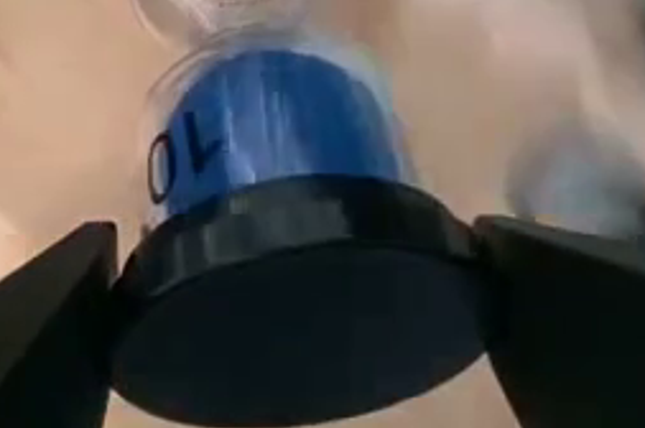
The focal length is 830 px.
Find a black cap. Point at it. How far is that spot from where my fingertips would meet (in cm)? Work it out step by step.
Where the fingertips would meet: pixel (306, 258), depth: about 10.9 cm
Black cap: pixel (294, 289), depth: about 8.8 cm
Ahead = object depth - fingertip depth = 8.8 - 10.9 = -2.1 cm
Right of the fingertips: about -0.3 cm
Down from the fingertips: about 0.0 cm
Total distance = sqrt(ahead^2 + right^2 + down^2) = sqrt((-2.1)^2 + (-0.3)^2 + 0.0^2) = 2.1 cm
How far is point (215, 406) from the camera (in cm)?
10.3
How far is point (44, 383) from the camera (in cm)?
7.5
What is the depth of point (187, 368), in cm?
9.6
